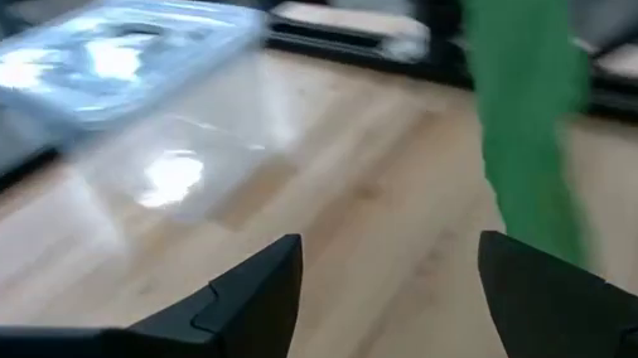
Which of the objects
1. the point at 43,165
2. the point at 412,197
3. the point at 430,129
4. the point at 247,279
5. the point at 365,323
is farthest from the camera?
the point at 43,165

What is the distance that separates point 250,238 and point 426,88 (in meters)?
0.314

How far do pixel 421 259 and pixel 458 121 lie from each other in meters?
0.208

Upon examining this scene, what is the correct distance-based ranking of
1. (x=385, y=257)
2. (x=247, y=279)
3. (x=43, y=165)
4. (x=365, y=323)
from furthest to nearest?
(x=43, y=165), (x=385, y=257), (x=365, y=323), (x=247, y=279)

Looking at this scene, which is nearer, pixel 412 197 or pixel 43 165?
pixel 412 197

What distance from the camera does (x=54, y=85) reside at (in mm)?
359

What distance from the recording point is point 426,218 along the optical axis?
14.91 inches

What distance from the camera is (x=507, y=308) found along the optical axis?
0.282 feet

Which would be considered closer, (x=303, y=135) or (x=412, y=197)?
(x=412, y=197)

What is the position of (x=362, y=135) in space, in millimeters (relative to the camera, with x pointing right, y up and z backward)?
(53, 53, -494)

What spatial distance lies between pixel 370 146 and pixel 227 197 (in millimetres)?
170

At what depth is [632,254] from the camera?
1.017 feet

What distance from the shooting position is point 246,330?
0.225ft

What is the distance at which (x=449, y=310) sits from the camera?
0.307m

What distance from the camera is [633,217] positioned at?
1.100ft

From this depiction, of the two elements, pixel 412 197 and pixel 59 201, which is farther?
pixel 59 201

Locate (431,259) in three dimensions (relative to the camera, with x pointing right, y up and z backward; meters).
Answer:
(0.097, -0.069, -0.344)

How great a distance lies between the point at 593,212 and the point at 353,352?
0.246 m

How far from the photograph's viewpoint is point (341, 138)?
497 millimetres

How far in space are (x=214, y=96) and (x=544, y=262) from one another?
364 mm

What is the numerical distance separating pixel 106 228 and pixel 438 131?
38.2 cm

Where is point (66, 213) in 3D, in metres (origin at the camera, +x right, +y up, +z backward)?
(-0.286, -0.040, -0.482)

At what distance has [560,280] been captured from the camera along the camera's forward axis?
0.235 ft
